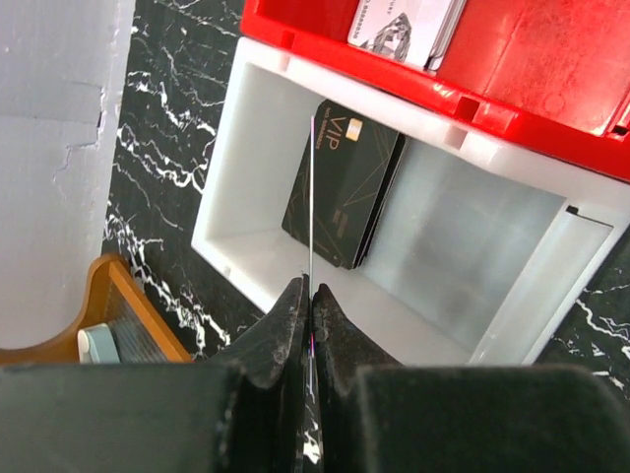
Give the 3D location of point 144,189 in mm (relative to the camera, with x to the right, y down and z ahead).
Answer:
(-174, -48, 434)

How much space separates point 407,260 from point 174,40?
11.25 inches

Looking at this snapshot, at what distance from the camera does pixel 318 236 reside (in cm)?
26.9

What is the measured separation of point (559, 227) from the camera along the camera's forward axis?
0.157 m

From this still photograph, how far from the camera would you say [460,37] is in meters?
0.215

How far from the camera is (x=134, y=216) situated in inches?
17.92

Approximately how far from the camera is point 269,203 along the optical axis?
0.268 m

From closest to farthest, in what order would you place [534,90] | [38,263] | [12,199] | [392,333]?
1. [534,90]
2. [392,333]
3. [12,199]
4. [38,263]

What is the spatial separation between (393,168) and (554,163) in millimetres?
105

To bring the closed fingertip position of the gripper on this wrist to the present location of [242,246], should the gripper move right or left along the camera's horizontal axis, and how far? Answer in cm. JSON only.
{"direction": "left", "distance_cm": 4.1}

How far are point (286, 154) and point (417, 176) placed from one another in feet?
0.258

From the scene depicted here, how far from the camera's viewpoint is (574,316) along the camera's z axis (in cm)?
19.7

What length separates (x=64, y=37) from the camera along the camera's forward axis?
0.408m

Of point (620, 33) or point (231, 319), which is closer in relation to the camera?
point (620, 33)

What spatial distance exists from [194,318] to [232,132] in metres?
0.233

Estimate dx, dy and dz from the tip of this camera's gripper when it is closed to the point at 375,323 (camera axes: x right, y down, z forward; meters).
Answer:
(0.034, 0.028, 0.081)

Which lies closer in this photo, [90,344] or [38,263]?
[90,344]

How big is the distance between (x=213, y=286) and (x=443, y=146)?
10.84 inches

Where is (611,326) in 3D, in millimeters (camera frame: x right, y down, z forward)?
(133, 40, 187)

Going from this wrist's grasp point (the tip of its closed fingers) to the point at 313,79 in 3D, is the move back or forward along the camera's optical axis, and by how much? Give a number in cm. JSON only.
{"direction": "forward", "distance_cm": 3.1}

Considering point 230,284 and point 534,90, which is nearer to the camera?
point 534,90

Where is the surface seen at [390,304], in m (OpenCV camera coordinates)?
(0.044, 0.039, 0.249)

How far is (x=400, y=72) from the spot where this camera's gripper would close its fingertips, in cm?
8.5

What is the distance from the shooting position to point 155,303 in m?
0.446

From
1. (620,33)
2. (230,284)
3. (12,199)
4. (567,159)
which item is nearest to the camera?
(567,159)

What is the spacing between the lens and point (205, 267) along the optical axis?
1.249ft

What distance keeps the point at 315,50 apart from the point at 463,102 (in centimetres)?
7.0
